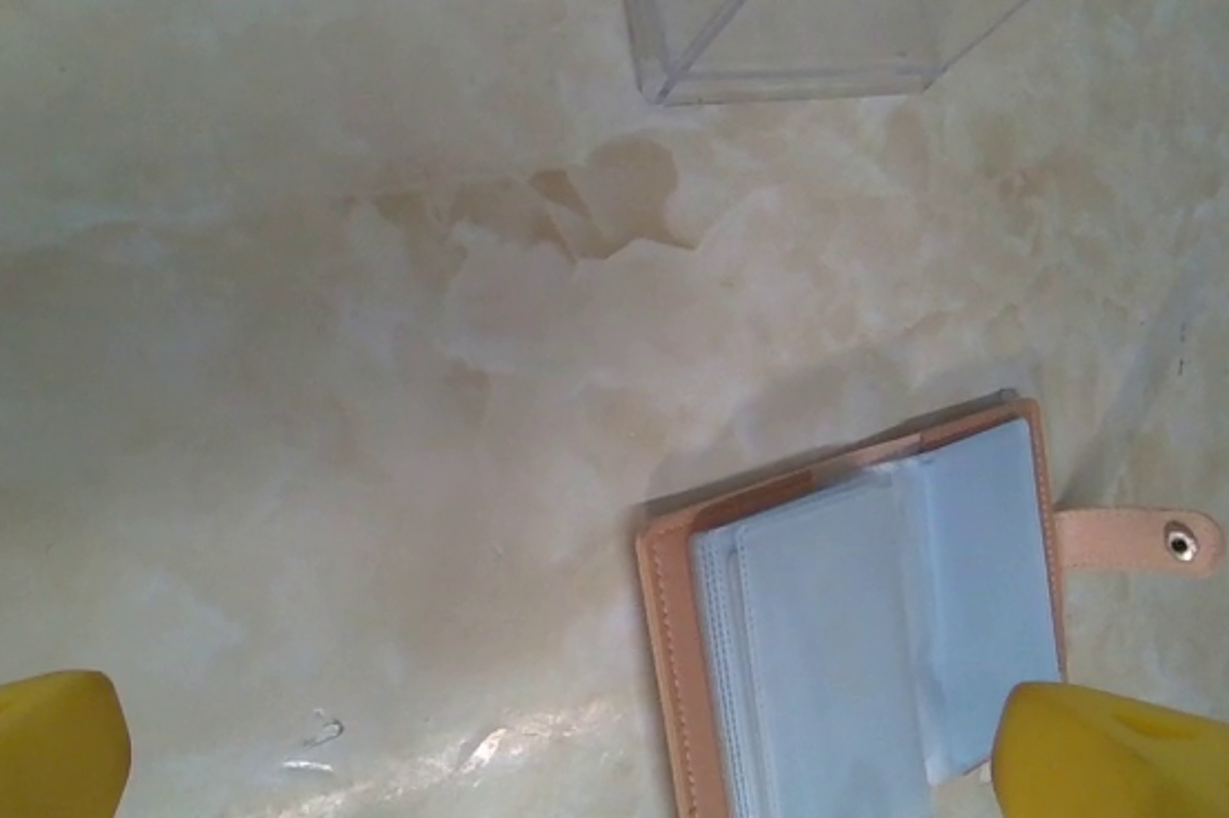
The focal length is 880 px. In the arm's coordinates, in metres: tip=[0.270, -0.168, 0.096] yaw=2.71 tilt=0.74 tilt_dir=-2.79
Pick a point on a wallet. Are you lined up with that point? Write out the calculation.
Wallet: pixel (850, 607)
Going straight down, the gripper lands at: (316, 599)
Gap right in the picture ≈ 0.132 m
Gap up in the picture ≈ -0.012 m
Picture right, in the arm's axes = (cos(yaw), sin(yaw)) = (cos(2.71), sin(2.71)) = (-0.908, 0.418)
Picture up, in the arm's axes = (-sin(yaw), cos(yaw)) = (-0.418, -0.908)
Move = gap right × picture right + gap up × picture up = 0.132 × (-0.908, 0.418) + (-0.012) × (-0.418, -0.908) = (-0.115, 0.066) m
Target = tip + move = (0.270, -0.168) + (-0.115, 0.066) = (0.155, -0.102) m
Length of the move = √((-0.115)² + 0.066²) = 0.133 m
Lined up (within 0.02 m)? 0.133 ≥ 0.02, so no
